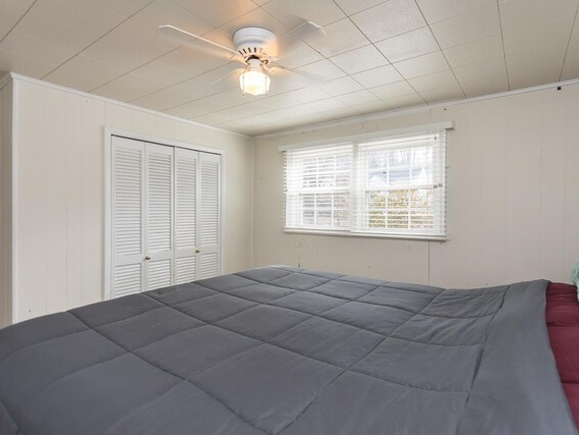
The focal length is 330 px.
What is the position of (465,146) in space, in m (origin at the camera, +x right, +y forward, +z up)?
(1.68, 3.03, 0.68)

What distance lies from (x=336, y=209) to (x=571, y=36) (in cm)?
252

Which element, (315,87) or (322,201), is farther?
(322,201)

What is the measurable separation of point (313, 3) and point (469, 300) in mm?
1780

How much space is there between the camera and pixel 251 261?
15.7 feet

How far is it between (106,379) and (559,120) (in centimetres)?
346

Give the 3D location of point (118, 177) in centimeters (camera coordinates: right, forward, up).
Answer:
(-172, 335, 40)

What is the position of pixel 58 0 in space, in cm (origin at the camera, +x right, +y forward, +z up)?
(-120, 174, 113)

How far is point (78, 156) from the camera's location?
3081 mm

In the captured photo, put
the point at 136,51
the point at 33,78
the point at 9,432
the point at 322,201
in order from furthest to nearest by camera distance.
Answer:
the point at 322,201 > the point at 33,78 > the point at 136,51 > the point at 9,432

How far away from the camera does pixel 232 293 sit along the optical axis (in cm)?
200

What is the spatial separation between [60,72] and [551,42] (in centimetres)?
351

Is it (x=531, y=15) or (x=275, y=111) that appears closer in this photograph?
(x=531, y=15)

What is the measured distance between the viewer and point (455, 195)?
3082 millimetres

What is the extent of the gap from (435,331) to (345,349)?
421 mm

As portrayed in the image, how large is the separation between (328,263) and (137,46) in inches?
113

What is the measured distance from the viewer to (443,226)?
10.3 feet

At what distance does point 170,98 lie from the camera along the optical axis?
3.17 m

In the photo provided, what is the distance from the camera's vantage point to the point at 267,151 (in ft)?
15.0

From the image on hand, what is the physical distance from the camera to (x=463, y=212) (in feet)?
9.98

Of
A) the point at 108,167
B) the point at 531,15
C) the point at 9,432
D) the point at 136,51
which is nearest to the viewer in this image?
the point at 9,432

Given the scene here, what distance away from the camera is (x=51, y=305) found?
2908 mm
